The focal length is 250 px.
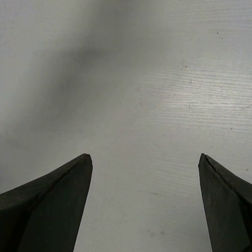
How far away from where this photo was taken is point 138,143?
35.4 cm

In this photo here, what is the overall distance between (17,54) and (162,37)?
282 mm

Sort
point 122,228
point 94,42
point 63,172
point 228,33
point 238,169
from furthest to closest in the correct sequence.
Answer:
point 94,42
point 122,228
point 228,33
point 238,169
point 63,172

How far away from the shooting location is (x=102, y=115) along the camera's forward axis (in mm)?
386

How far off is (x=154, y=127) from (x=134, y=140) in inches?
1.39

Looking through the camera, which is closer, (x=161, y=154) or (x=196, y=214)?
(x=196, y=214)

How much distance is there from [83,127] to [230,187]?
0.33m

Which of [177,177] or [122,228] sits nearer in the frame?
[177,177]

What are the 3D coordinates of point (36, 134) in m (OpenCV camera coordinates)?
(-0.151, 0.014, 0.444)

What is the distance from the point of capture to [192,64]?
32.8 cm

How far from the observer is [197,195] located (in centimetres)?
30.9

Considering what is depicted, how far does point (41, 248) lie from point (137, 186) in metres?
0.27

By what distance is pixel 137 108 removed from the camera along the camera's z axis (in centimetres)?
36.0

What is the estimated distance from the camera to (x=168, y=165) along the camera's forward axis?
331mm

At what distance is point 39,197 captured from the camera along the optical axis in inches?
3.44

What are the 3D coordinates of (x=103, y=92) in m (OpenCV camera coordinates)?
(-0.033, -0.050, 0.389)

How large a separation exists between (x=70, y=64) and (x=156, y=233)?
0.29 metres

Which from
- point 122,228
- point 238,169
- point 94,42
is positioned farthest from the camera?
point 94,42

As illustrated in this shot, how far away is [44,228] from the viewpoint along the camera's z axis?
0.298ft

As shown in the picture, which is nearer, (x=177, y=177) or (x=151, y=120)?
(x=177, y=177)

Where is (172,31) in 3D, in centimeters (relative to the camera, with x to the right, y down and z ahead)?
(6.6, -13.2, 34.5)

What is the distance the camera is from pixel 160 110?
343 millimetres

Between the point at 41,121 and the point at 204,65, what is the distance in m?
0.28
